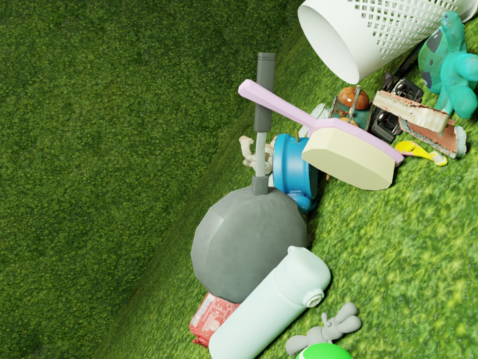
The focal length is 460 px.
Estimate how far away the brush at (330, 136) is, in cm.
58.2
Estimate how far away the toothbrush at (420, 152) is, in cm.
57.1
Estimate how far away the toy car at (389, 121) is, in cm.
67.0
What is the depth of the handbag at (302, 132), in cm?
89.0
